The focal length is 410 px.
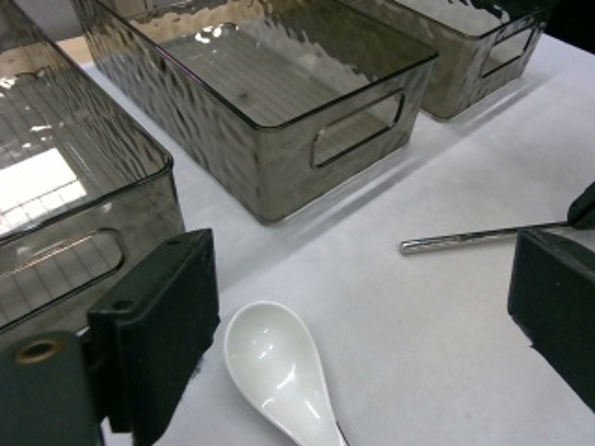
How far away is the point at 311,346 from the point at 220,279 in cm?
6.8

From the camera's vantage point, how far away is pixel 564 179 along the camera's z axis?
0.303 meters

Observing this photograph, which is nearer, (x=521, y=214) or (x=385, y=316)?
(x=385, y=316)

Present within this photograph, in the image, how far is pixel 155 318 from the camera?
0.069 m

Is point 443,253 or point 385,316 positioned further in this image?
point 443,253

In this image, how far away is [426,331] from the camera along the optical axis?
0.709ft

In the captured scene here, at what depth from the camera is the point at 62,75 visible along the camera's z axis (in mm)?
273

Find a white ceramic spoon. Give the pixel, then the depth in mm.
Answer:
[276,365], 202 mm

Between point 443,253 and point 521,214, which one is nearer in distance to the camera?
point 443,253

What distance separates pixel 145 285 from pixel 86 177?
0.240 meters

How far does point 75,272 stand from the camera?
233 millimetres

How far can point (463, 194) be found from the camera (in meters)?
0.287

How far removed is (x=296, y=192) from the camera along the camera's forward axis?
0.253 m

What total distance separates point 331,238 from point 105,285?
0.421 feet

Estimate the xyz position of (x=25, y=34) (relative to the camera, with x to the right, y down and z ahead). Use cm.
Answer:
(-19.4, -13.6, 30.6)

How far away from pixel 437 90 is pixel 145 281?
12.56 inches

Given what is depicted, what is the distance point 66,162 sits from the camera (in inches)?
11.44

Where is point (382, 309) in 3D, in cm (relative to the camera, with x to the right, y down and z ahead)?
(4.8, 4.9, 22.4)
